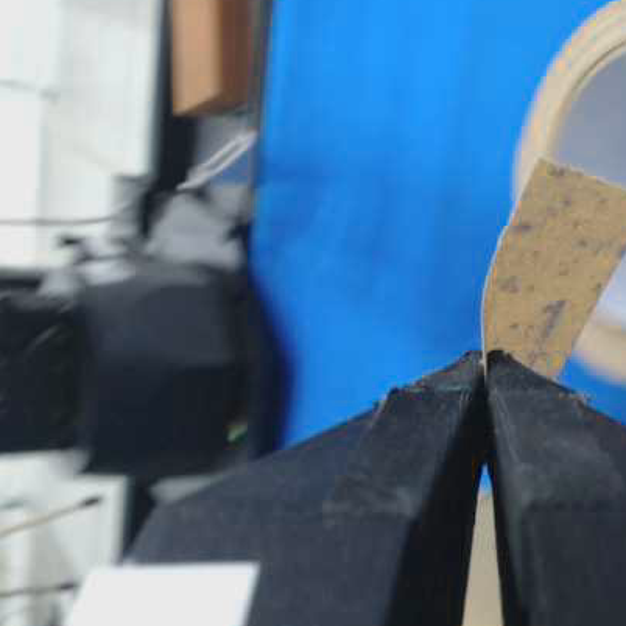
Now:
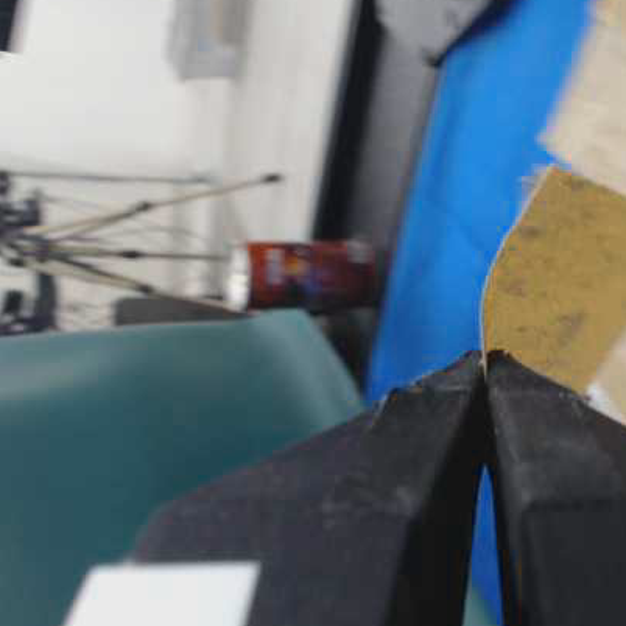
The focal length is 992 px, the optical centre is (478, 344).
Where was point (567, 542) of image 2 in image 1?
on the gripper
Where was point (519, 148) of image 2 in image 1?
out of view
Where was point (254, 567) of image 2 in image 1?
on the gripper
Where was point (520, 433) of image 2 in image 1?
on the gripper
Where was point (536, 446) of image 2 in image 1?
on the gripper
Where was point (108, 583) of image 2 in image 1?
on the gripper
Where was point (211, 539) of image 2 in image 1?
on the gripper
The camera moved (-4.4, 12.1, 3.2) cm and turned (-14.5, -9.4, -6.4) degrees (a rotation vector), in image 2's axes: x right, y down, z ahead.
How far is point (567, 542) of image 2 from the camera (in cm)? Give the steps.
In image 1: it moves with the camera, so can't triangulate
Depth by eye ≈ 7.2 cm
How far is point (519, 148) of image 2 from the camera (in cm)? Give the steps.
In image 1: out of view, so can't triangulate
Depth by eye ≈ 57.4 cm
